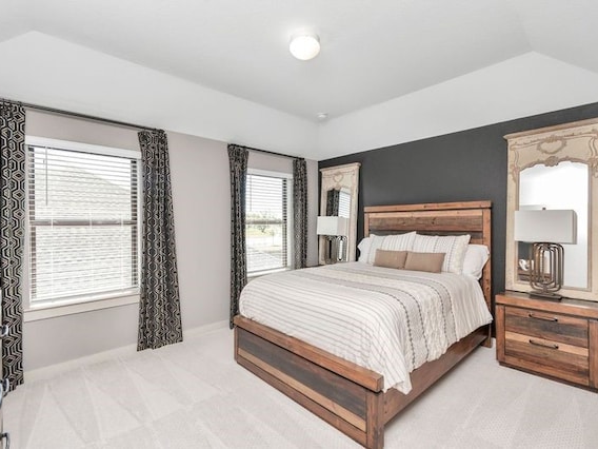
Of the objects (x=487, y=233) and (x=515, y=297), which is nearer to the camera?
(x=515, y=297)

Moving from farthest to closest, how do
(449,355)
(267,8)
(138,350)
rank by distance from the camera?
1. (138,350)
2. (449,355)
3. (267,8)

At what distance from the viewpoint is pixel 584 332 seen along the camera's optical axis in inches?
96.8

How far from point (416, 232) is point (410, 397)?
7.16 ft

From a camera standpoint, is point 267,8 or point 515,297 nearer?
point 267,8

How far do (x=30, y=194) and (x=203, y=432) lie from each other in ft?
8.18

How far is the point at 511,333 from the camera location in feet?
9.22

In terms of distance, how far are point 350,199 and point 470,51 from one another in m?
2.46

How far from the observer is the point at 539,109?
9.98 feet

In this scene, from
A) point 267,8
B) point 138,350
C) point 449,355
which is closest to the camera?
point 267,8

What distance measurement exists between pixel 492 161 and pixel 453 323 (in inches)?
73.9

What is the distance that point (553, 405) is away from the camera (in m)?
2.27

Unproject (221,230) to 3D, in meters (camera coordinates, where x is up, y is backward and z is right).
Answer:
(-0.07, -4.10, -0.99)

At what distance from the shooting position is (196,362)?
309 cm

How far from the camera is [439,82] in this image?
3.32 m

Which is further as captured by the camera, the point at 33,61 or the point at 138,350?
the point at 138,350

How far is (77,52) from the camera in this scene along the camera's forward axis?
8.76 ft

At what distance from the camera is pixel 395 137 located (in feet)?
13.7

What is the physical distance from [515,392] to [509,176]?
2024mm

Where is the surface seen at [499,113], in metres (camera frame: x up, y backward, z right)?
(1.14, -3.26, 2.07)

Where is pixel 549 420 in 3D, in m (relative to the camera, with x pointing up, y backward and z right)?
(-1.31, -2.11, 1.67)

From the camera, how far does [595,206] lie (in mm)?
2735

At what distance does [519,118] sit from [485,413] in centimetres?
277
